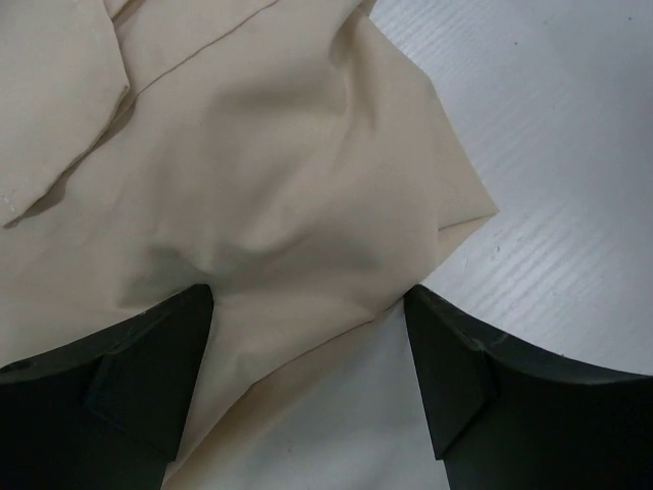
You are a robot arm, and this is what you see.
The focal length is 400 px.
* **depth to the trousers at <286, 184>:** 0.13 meters
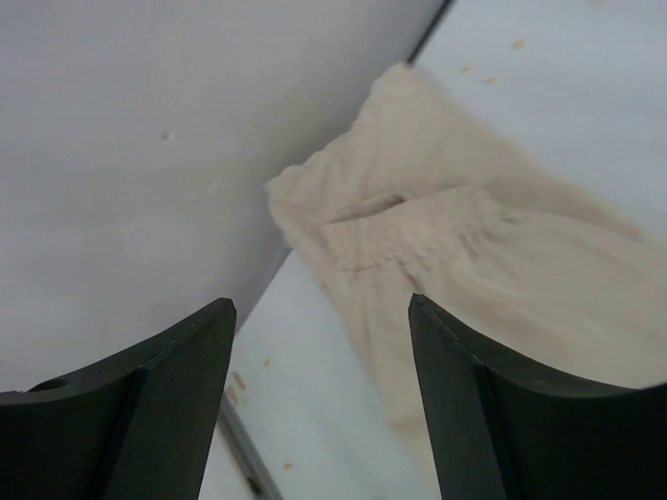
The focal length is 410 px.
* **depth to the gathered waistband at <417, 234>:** 0.31 meters
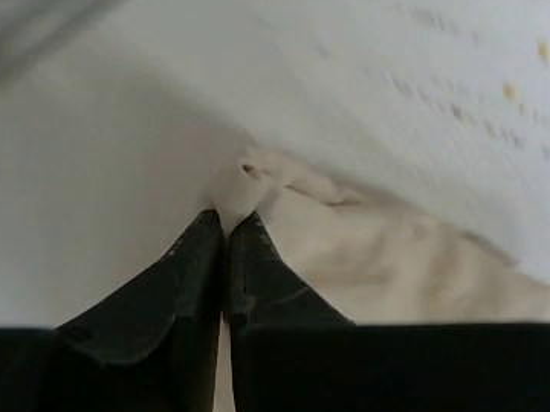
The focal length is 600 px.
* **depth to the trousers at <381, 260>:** 0.24 meters
